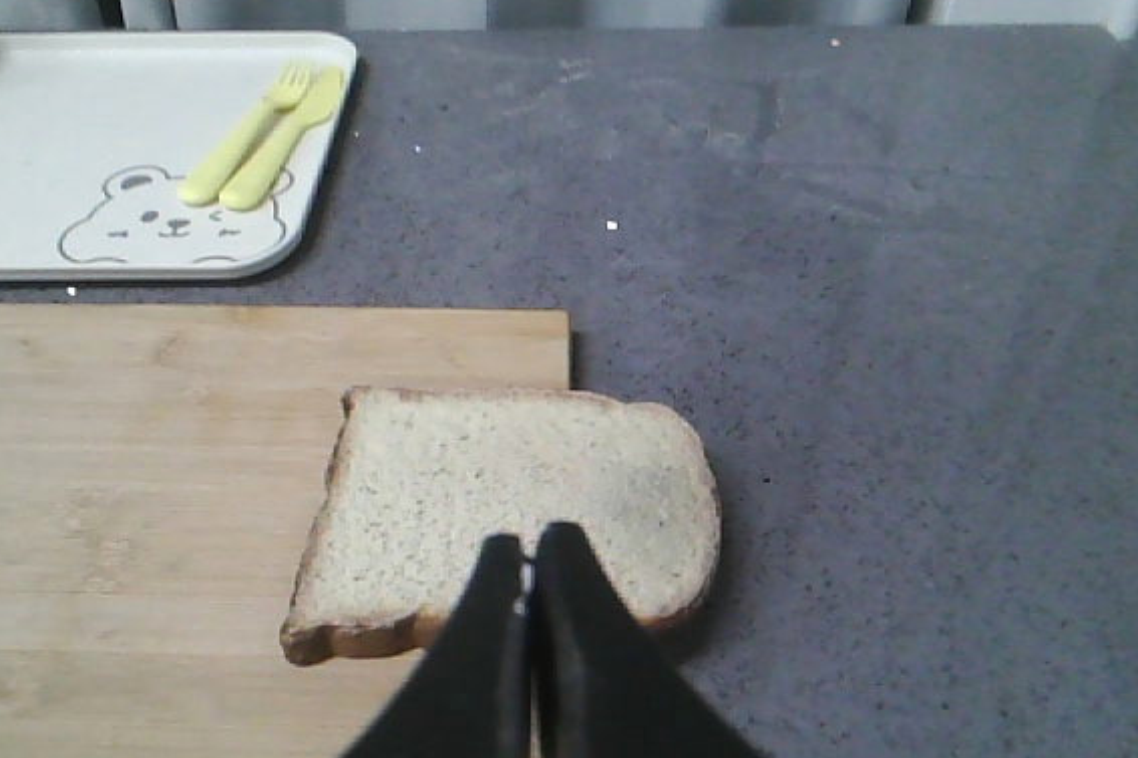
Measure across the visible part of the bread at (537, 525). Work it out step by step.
True size ≈ 13.7 cm
Edges: (312, 525), (718, 525)
Apparent size = 718 − 312 = 406 px
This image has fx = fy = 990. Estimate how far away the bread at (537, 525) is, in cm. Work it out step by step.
Distance from the camera = focal length × true size ÷ apparent size = 990 × 13.7 ÷ 406 = 33.4 cm
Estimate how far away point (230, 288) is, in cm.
48.4
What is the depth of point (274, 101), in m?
0.607
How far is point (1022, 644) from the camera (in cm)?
33.2
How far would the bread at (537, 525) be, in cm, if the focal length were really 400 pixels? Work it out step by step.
Distance from the camera = focal length × true size ÷ apparent size = 400 × 13.7 ÷ 406 = 13.5 cm
